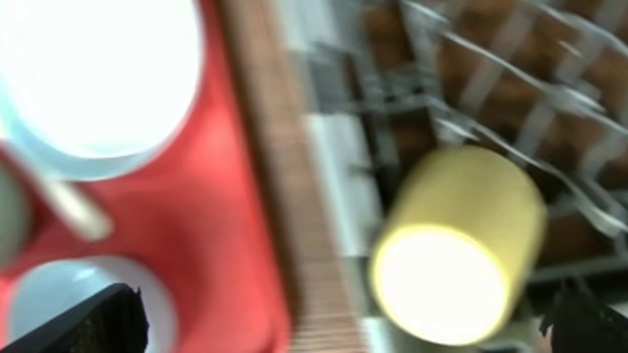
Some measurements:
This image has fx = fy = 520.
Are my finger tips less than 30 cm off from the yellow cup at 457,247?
Yes
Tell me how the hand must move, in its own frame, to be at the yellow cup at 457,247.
Right 4.6 cm, down 6.2 cm and forward 9.9 cm
